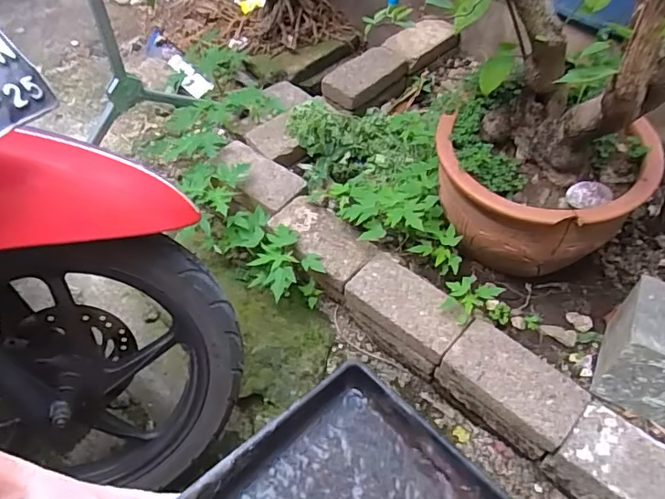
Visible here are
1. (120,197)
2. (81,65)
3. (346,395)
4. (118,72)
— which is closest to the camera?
(346,395)

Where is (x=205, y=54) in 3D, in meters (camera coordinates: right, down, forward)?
(-0.396, -0.607, 1.589)

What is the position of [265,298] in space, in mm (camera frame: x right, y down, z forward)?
(-138, 100, 1048)

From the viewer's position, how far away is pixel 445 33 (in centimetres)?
134.2

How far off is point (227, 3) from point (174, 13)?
0.664 ft

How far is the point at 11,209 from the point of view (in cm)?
57.4

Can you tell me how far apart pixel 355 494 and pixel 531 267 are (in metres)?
0.610

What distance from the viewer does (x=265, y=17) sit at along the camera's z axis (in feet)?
5.429

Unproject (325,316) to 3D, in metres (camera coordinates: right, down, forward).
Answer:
(-0.014, 0.136, 1.035)

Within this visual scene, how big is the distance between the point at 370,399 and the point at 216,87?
138.8 centimetres

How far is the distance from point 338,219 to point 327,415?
581 mm

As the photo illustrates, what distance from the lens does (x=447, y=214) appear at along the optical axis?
3.096ft

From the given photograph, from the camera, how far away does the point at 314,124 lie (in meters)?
1.159

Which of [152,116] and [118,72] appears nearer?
[118,72]

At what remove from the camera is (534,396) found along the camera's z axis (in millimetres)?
793

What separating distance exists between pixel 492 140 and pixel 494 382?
427 mm

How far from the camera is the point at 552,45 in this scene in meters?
0.718

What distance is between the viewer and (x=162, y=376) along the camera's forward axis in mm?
979

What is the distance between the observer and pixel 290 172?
3.637 ft

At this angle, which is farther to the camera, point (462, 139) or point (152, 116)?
point (152, 116)

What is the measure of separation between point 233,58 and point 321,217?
811 millimetres

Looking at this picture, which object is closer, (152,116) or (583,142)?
(583,142)

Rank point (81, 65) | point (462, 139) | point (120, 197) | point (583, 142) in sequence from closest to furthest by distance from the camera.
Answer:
1. point (120, 197)
2. point (583, 142)
3. point (462, 139)
4. point (81, 65)
